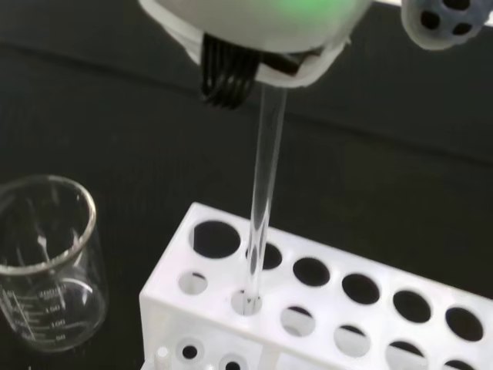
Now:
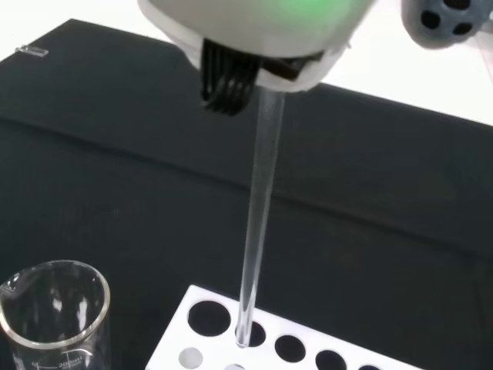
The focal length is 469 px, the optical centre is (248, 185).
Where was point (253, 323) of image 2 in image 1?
[267, 244]
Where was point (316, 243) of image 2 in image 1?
[337, 165]
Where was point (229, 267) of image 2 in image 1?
[240, 191]
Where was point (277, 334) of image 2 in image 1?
[296, 256]
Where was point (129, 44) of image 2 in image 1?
out of view
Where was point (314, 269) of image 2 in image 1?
[336, 193]
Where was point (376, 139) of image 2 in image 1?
[403, 54]
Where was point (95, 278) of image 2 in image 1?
[78, 195]
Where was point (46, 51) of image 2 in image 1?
out of view
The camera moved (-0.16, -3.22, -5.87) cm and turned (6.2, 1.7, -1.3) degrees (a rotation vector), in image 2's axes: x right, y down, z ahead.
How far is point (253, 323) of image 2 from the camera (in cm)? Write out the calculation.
Same point in image 1: (267, 244)
Lens distortion: small
Without the rotation = (267, 244) rotated by (-6.2, -1.7, 1.3) degrees = (251, 297)
Disparity in y = 297 - 323 = -26 px
Pixels from centre = 297 - 185 = 112 px
Depth = (focal length · move down - pixels from centre · move ahead) / disparity = (469 · (-3.22) - 112 · (-5.87)) / (-26) = (-1510.18 - (-657.44)) / (-26) = -852.74 / (-26) = 32.8 cm
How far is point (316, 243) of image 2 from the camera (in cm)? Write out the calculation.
Same point in image 1: (337, 165)
Lens distortion: small
Without the rotation = (337, 165) rotated by (-6.2, -1.7, 1.3) degrees = (323, 218)
Disparity in y = 218 - 243 = -25 px
Pixels from centre = 218 - 185 = 33 px
Depth = (focal length · move down - pixels from centre · move ahead) / disparity = (469 · (-3.22) - 33 · (-5.87)) / (-25) = (-1510.18 - (-193.71)) / (-25) = -1316.47 / (-25) = 52.7 cm
